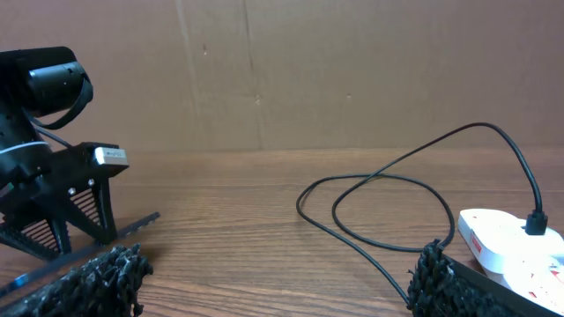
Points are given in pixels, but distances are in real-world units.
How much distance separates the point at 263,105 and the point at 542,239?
0.489 meters

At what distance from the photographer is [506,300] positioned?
0.199ft

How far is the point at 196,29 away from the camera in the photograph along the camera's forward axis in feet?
1.900

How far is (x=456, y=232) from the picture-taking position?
0.355 metres

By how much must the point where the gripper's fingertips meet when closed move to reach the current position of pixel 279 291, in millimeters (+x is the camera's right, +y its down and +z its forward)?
(1, 108, 208)

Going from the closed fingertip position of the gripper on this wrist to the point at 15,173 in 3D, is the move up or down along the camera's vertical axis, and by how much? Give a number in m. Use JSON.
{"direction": "up", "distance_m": 0.021}

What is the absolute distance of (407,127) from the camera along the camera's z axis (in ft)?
1.894

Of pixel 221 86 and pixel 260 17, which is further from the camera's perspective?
pixel 221 86

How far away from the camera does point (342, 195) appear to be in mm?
453

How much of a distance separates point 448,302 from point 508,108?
604mm

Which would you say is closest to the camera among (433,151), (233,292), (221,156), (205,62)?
(233,292)

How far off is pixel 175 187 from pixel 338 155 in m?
0.326

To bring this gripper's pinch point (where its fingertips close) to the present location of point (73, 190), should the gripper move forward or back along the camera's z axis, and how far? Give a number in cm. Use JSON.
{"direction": "forward", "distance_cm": 16.7}

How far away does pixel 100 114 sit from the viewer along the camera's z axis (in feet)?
2.309

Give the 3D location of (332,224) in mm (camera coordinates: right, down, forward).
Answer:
(73, 93, 391)

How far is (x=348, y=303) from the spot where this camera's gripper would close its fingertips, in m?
0.229

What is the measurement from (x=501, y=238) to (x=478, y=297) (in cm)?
26.7

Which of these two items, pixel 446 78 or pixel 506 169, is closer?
pixel 506 169

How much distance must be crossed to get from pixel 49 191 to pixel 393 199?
1.362 ft

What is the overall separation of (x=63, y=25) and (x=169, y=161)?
38.2cm

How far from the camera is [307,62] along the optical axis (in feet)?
1.852

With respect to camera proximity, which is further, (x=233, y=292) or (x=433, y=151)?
(x=433, y=151)

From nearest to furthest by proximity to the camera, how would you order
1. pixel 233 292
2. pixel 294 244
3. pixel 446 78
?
1. pixel 233 292
2. pixel 294 244
3. pixel 446 78

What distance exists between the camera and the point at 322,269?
32.4 cm

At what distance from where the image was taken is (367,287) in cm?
29.6

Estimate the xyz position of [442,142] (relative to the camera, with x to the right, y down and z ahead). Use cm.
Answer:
(32.9, -3.0, 57.2)

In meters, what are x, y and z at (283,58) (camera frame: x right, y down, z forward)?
(0.008, -0.197, 0.570)
